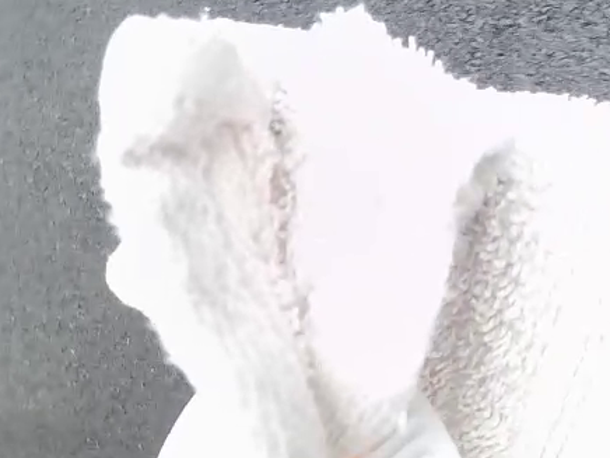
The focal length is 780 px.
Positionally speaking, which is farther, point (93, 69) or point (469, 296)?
point (93, 69)

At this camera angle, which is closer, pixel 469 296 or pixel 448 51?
pixel 469 296

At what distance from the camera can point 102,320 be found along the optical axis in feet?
0.87

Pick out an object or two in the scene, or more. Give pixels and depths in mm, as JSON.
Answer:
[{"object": "towel", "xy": [575, 296], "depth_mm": 141}]

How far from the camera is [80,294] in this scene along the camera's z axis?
0.28 meters

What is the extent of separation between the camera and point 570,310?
141 mm

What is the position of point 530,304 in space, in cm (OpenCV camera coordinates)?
(4.4, 1.5, 14.4)

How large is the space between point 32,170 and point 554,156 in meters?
0.22

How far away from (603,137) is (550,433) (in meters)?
0.06

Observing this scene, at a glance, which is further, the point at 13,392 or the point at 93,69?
the point at 13,392

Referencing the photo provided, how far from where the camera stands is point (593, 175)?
0.14 metres

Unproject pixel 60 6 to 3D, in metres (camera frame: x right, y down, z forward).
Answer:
(-0.100, -0.091, 0.292)

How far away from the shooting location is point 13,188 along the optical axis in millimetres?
310

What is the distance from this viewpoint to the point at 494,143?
151 mm

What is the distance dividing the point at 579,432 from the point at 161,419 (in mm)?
150

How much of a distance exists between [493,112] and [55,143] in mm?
189

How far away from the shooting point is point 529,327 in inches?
5.67

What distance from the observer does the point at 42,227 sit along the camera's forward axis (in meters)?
0.29
